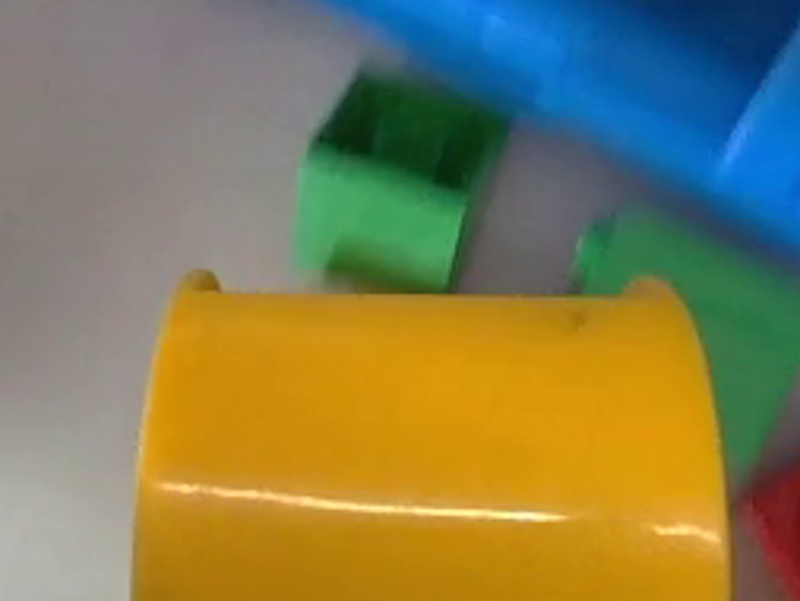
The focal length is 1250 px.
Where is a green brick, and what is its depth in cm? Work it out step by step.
Pixel: (396, 162)
Edge pixels: (309, 156), (472, 215)
Apparent size = √((472 - 309)² + (215 - 156)²) = 173 px
Physical size ≈ 3.1 cm
Depth = focal length · physical size / apparent size = 1250 · 3.1 / 173 = 22.4 cm
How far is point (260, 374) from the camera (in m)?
0.071
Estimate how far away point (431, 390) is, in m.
0.070
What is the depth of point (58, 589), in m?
0.259
